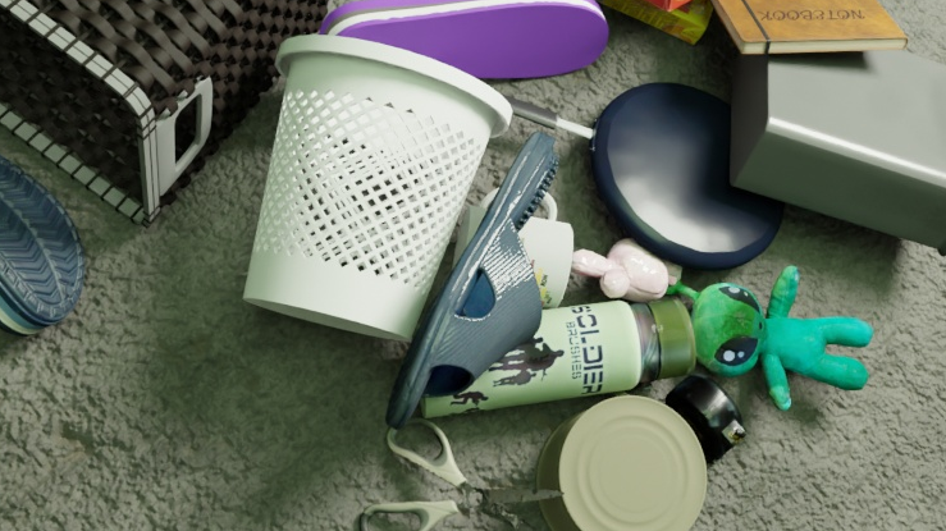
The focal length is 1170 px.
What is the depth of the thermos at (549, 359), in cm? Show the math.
Edges: (421, 402), (696, 364)
Physical size across the line of sight ≈ 23.1 cm
Size in pixels = √((696 − 421)² + (402 − 364)²) = 278 px
Distance from the camera = focal length × physical size / size in pixels = 1170 × 23.1 / 278 = 97.2 cm
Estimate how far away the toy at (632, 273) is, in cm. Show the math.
Edges: (578, 249), (661, 298)
Physical size across the line of sight ≈ 8.5 cm
Size in pixels = √((661 − 578)² + (298 − 249)²) = 96 px
Distance from the camera = focal length × physical size / size in pixels = 1170 × 8.5 / 96 = 103.6 cm
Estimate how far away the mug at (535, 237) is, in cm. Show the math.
Edges: (454, 248), (574, 248)
Physical size across the line of sight ≈ 10.3 cm
Size in pixels = 574 − 454 = 120 px
Distance from the camera = focal length × physical size / size in pixels = 1170 × 10.3 / 120 = 100.4 cm
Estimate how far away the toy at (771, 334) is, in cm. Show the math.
Edges: (694, 336), (872, 336)
Physical size across the line of sight ≈ 16.0 cm
Size in pixels = 872 − 694 = 178 px
Distance from the camera = focal length × physical size / size in pixels = 1170 × 16.0 / 178 = 105.2 cm
